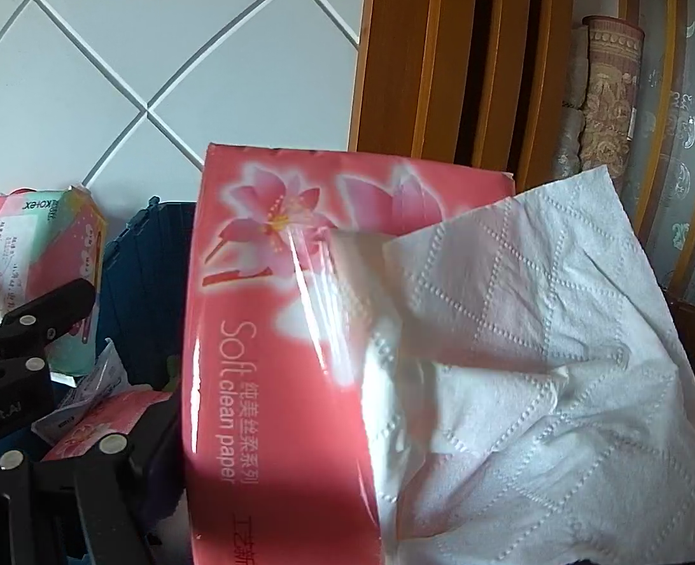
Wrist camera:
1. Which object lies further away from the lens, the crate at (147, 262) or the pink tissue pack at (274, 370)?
The crate
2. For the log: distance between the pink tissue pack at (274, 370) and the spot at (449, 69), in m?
0.737 meters
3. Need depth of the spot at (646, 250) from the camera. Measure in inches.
39.7 inches
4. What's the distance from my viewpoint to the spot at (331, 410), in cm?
8.4 centimeters
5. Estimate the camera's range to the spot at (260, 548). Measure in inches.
2.8 inches
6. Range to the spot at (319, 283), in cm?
9.0 centimeters
